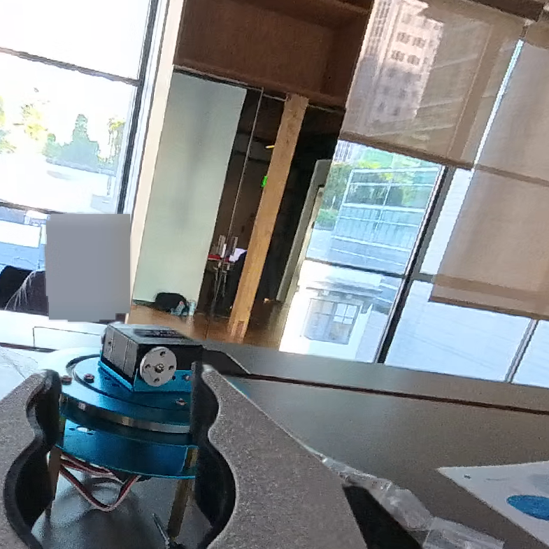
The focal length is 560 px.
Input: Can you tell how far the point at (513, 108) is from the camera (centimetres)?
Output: ~439.4 centimetres
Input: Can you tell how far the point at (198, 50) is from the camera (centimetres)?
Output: ~337.9 centimetres
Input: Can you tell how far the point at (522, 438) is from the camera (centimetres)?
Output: ~67.9 centimetres
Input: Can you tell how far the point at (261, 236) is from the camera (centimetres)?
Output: ~341.8 centimetres
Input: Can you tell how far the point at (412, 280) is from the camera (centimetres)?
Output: ~457.1 centimetres
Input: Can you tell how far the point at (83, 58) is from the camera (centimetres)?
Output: ~345.2 centimetres
